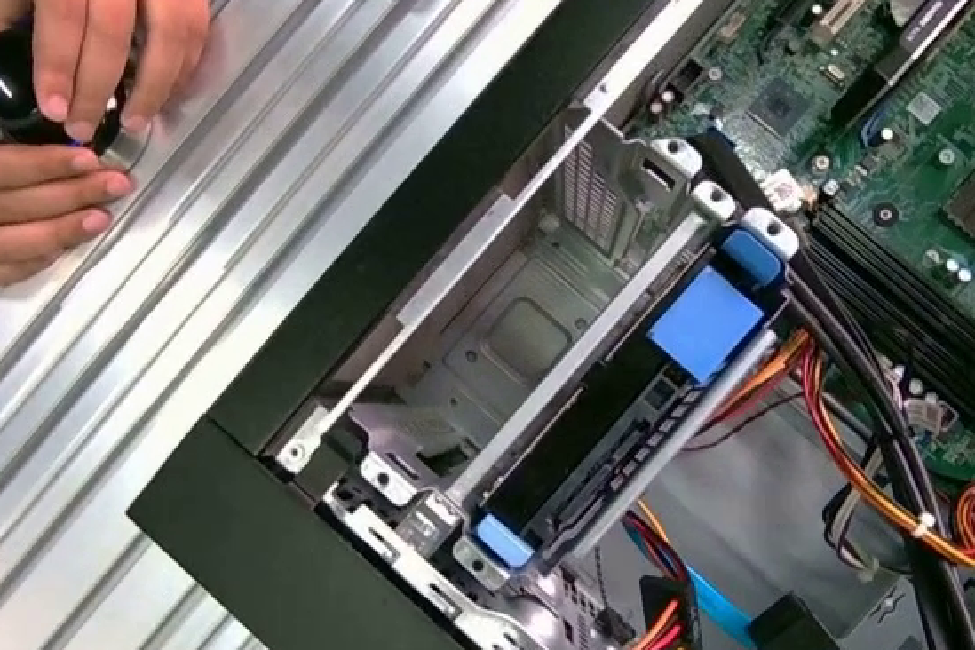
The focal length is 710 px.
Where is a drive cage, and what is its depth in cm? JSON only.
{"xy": [491, 336], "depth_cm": 35.2}
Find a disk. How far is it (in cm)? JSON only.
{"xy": [622, 421], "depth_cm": 20.0}
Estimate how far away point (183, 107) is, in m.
0.369
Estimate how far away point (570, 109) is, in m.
0.185
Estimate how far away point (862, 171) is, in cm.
32.9
